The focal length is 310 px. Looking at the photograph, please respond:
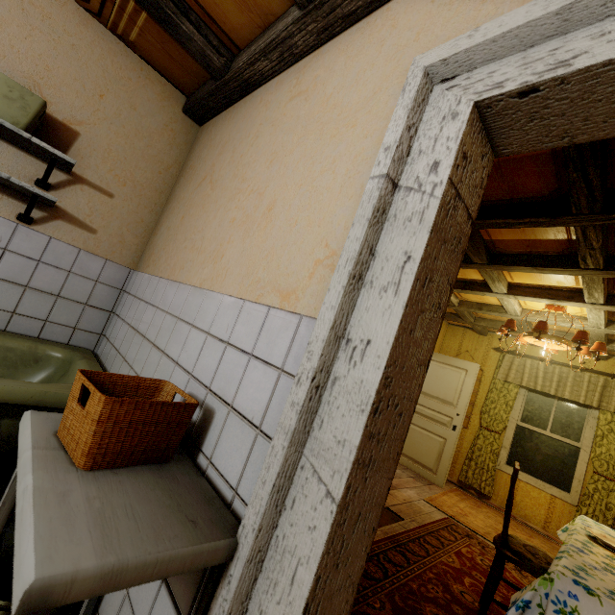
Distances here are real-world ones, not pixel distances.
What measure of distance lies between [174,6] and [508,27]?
1.83 metres

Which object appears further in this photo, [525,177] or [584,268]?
[584,268]

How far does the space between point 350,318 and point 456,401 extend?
17.3 feet

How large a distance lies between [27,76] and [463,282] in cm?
452

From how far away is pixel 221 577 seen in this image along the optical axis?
0.75 meters

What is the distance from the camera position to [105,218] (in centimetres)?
228

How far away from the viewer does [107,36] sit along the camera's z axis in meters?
2.12

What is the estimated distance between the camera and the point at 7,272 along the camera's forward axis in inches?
77.7

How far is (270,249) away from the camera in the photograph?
122 centimetres

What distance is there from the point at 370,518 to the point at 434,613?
2120mm

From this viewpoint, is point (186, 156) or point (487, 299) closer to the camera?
point (186, 156)

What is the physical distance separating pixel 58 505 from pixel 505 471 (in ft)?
20.8

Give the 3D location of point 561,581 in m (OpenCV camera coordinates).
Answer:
(1.04, 1.13, 1.26)

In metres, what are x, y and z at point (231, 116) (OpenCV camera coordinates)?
(-0.53, -1.33, 2.14)

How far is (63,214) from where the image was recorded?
2.12 metres

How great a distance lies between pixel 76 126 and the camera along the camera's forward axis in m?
2.09

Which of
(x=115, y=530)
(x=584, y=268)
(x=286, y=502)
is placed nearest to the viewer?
(x=115, y=530)

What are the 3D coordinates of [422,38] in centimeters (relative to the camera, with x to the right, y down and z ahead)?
(39, -90, 103)

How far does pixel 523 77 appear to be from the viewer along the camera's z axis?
0.73 meters

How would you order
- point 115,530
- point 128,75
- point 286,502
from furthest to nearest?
point 128,75, point 286,502, point 115,530

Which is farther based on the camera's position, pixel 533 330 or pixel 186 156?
pixel 533 330

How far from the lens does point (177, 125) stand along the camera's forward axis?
2.50 metres

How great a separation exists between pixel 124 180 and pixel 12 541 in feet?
7.39
